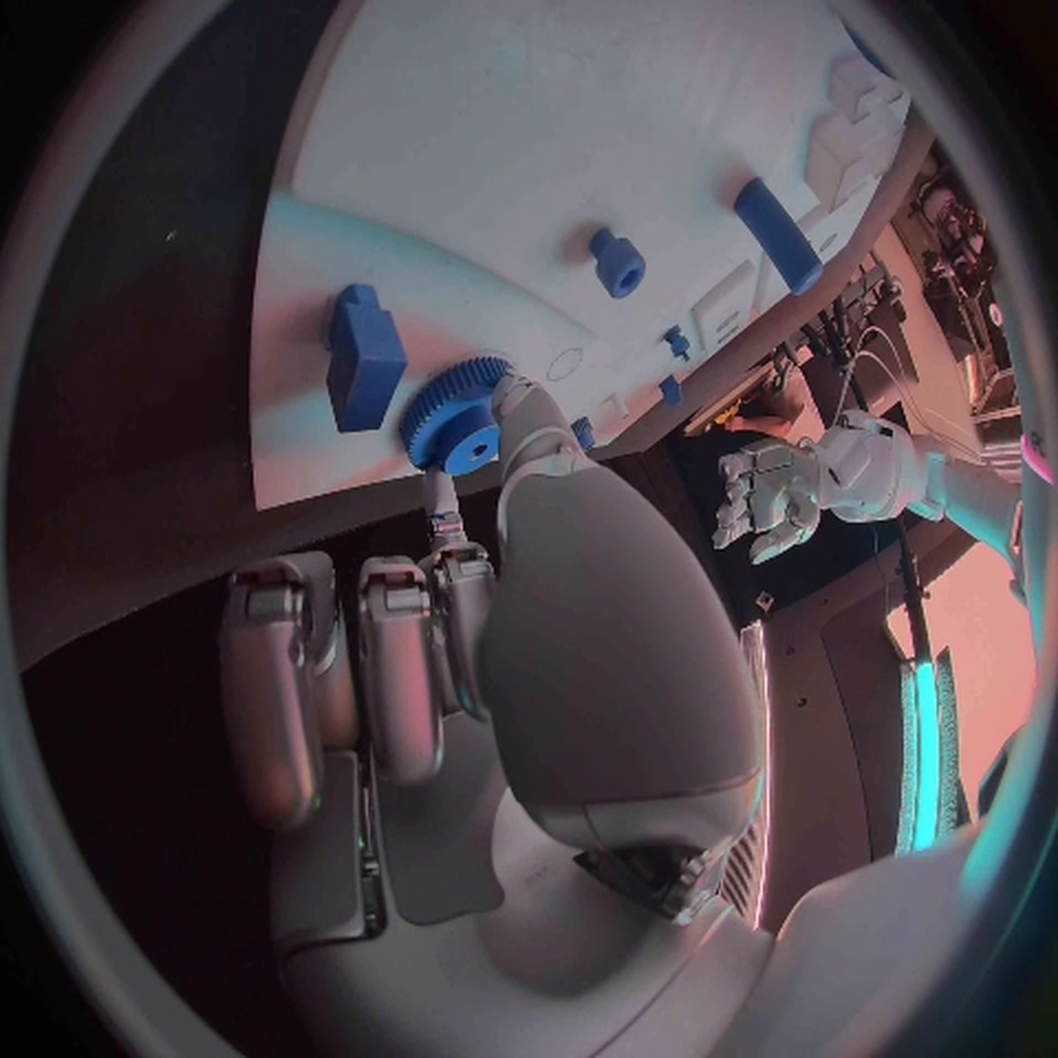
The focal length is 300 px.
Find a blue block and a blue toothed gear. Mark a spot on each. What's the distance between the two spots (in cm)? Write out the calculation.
Blue block: pixel (369, 358), depth ≈ 5.5 cm
Blue toothed gear: pixel (450, 424), depth ≈ 12.9 cm
Offset in the image plane ≈ 0.8 cm
Depth offset = 12.9 - 5.5 = 7.4 cm
Straight-line distance = sqrt(offset in the image plane^2 + depth offset^2) = sqrt(0.8^2 + 7.4^2) = 7.4 cm
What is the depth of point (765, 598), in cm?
189.7
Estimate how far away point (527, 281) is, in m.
0.076
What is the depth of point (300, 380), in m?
0.073
